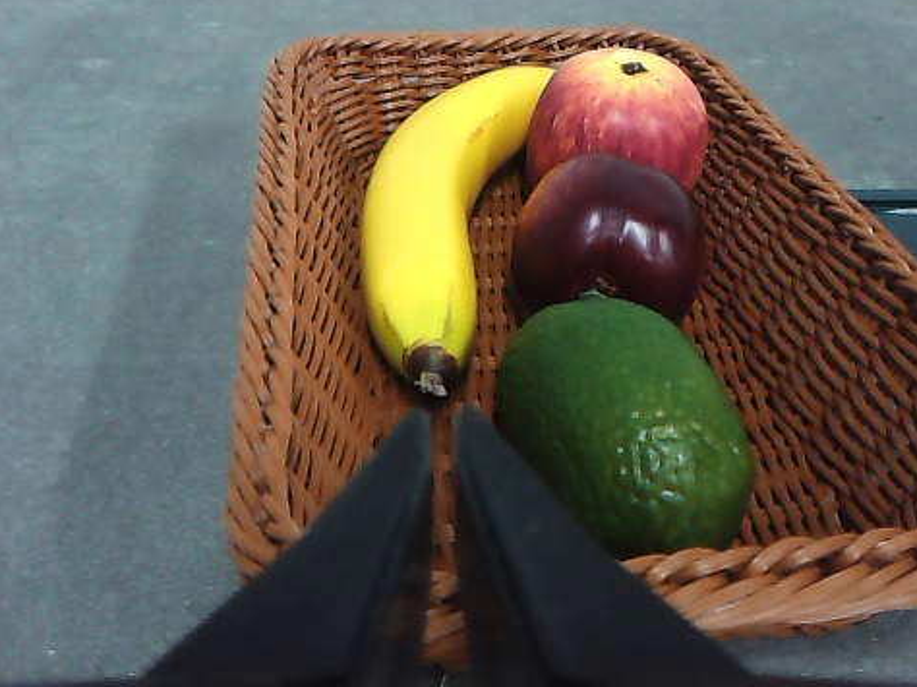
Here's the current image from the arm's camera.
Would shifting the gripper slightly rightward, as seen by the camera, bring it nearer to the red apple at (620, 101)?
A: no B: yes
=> B
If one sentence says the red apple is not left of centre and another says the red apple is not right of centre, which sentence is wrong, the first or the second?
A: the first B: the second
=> B
